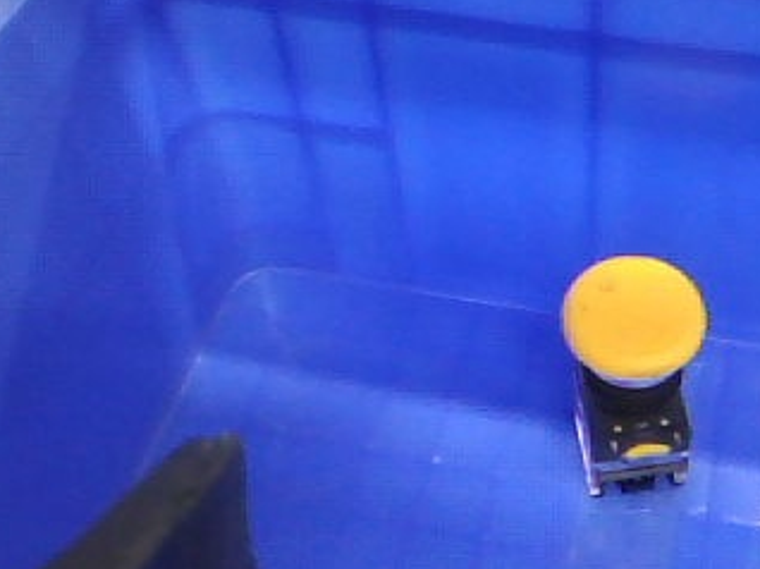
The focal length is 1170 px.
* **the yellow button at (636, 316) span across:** 3.7 centimeters
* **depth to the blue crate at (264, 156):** 36.5 centimeters
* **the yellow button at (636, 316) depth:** 30.2 centimeters
